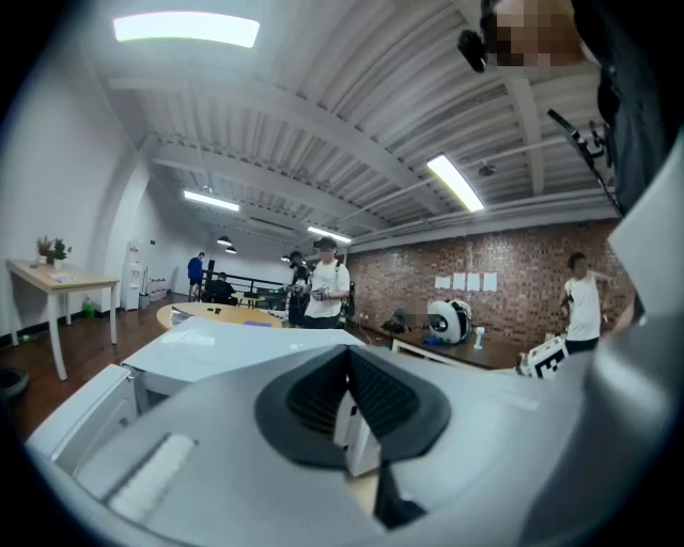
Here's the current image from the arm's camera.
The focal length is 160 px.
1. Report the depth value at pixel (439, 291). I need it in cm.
About 276.2 centimeters from the camera.
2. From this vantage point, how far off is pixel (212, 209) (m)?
That's 3.727 meters.
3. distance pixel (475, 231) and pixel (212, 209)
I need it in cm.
Roughly 625.0 centimeters.
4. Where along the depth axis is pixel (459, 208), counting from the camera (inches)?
Roughly 105.1 inches.
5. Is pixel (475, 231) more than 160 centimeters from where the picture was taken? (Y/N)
Y
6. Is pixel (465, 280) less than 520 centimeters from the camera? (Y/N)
Y
